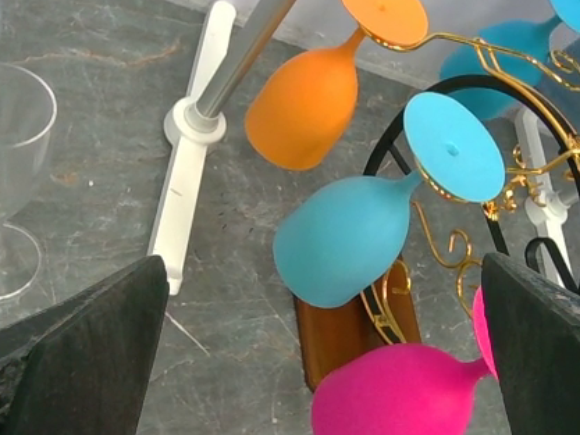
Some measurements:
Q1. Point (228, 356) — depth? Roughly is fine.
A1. 49 cm

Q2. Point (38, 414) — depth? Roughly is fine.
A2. 9 cm

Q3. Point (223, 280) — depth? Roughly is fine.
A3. 52 cm

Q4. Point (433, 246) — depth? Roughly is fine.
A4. 64 cm

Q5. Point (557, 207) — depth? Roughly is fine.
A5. 74 cm

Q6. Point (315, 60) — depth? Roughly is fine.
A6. 43 cm

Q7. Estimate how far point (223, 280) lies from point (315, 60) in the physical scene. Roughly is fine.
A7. 22 cm

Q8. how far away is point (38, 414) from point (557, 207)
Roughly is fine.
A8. 77 cm

